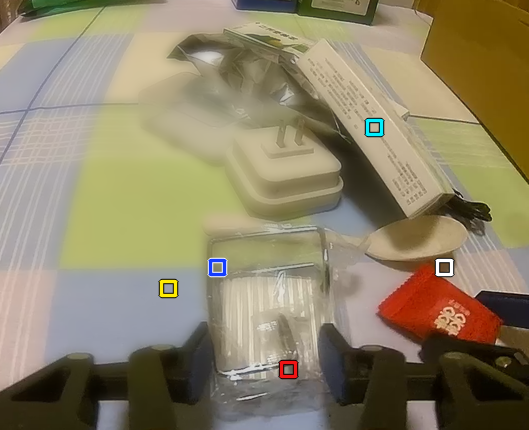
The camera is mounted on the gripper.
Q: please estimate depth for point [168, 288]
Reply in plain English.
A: It's roughly 18.7 cm from the lens.
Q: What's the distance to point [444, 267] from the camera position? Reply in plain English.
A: It's about 22.1 cm away.
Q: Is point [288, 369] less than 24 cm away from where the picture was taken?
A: yes
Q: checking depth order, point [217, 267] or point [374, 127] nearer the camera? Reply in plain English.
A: Point [217, 267] is closer to the camera.
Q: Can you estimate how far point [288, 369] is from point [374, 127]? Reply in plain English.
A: Roughly 14.0 cm.
